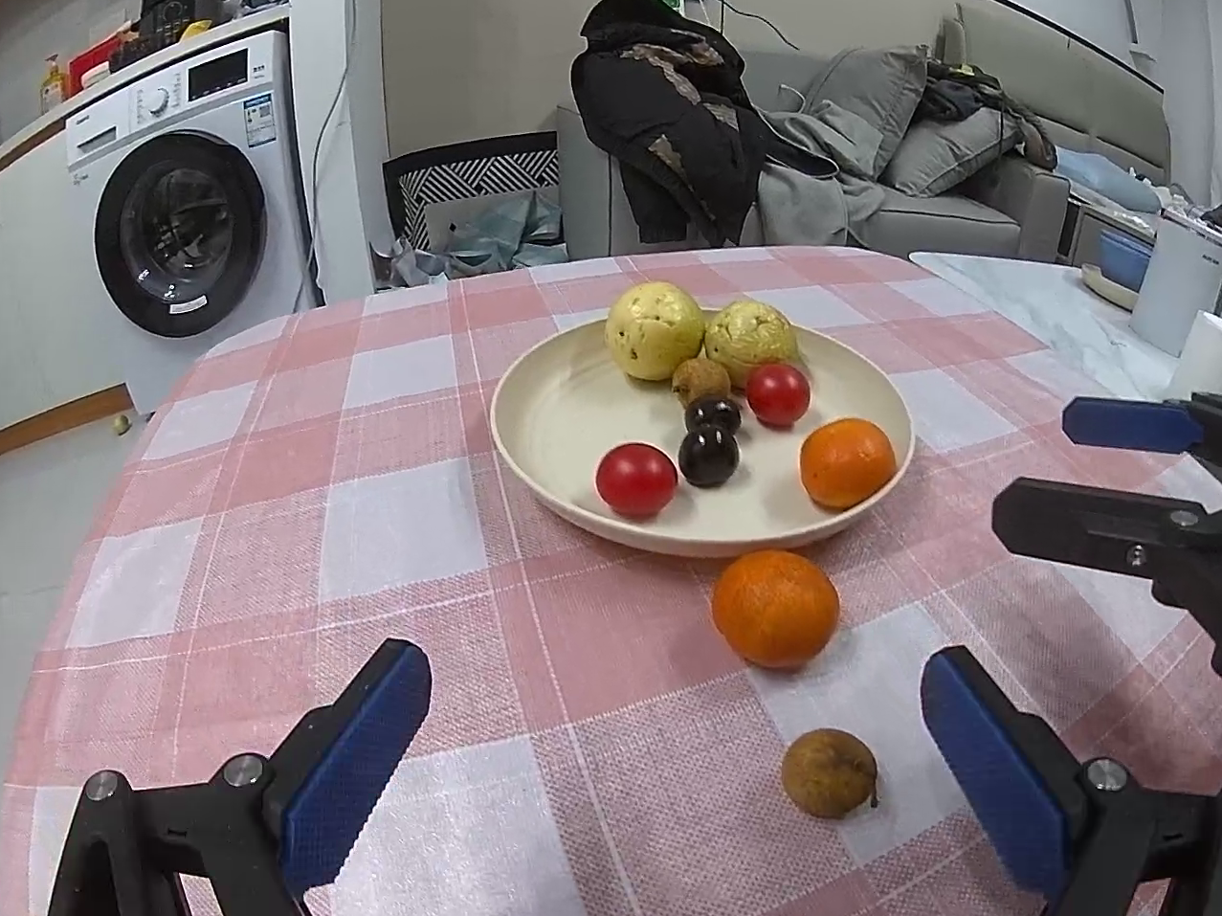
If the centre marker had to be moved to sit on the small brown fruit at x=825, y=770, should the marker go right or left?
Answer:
Right.
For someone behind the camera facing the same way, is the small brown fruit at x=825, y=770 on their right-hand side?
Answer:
Yes.
